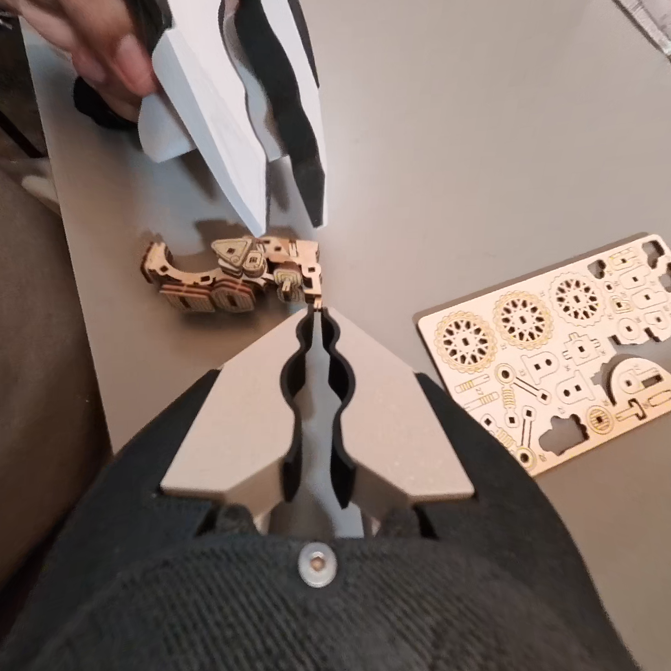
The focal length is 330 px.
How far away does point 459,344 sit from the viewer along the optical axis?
0.177 m

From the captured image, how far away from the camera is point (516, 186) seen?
214mm

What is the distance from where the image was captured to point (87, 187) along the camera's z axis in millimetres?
180

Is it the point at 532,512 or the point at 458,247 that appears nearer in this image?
the point at 532,512

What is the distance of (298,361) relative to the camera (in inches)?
3.97

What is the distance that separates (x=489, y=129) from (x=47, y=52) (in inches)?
11.45

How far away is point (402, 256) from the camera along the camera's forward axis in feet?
0.626

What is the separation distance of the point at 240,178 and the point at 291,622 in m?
0.124

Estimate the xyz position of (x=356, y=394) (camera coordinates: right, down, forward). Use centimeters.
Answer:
(0.5, 1.6, 8.7)

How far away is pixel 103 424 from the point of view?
178 mm

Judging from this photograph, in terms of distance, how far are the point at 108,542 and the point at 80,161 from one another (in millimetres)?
217

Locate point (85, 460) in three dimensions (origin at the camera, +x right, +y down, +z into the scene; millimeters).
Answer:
(-134, 67, 169)

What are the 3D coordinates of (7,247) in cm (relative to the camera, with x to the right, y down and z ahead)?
(-17.5, -4.7, 16.6)

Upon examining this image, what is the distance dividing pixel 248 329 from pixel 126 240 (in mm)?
85

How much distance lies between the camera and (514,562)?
0.055 meters

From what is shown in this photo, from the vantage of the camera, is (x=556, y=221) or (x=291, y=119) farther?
(x=556, y=221)

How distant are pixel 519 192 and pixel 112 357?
0.828ft

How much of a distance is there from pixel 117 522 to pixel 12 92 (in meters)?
1.548

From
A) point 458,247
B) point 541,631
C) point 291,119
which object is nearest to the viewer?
point 541,631

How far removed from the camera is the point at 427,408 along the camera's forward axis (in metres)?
0.084

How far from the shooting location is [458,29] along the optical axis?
249 millimetres

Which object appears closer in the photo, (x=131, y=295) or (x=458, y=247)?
(x=131, y=295)

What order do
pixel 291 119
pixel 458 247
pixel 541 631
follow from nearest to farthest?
pixel 541 631 < pixel 291 119 < pixel 458 247
